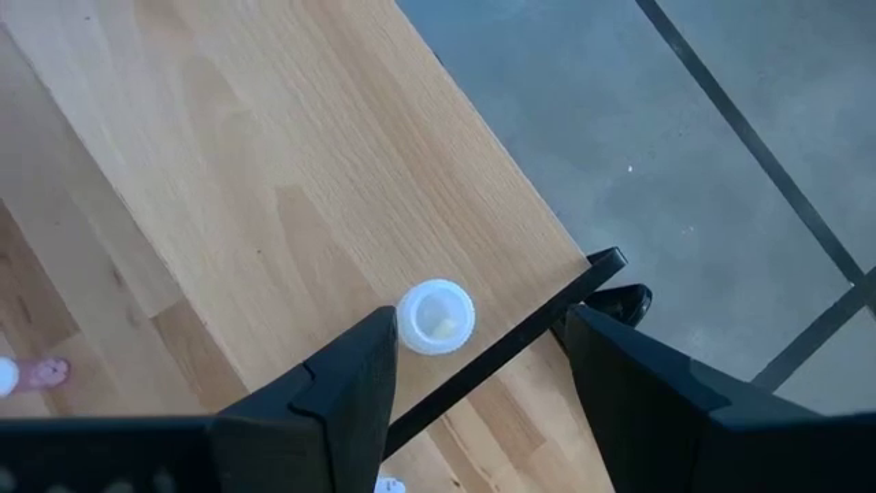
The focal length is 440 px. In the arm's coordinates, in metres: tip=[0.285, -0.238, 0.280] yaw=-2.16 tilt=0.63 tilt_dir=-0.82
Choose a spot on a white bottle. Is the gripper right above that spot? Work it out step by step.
White bottle: at (437, 317)
Spot straight below the gripper: (442, 337)
Gap right in the picture ≈ -0.003 m
Gap up in the picture ≈ 0.008 m
Picture right, in the arm's axes = (cos(yaw), sin(yaw)) = (cos(-2.16), sin(-2.16)) = (-0.556, -0.831)
Picture up, in the arm's axes = (-sin(yaw), cos(yaw)) = (0.831, -0.556)
Move = gap right × picture right + gap up × picture up = -0.003 × (-0.556, -0.831) + 0.008 × (0.831, -0.556) = (0.008, -0.002) m
Goal = tip + move = (0.285, -0.238) + (0.008, -0.002) = (0.293, -0.240) m
Length of the move = √(0.008² + (-0.002)²) = 0.008 m
Lined up (within 0.02 m)? 0.008 < 0.02, so yes
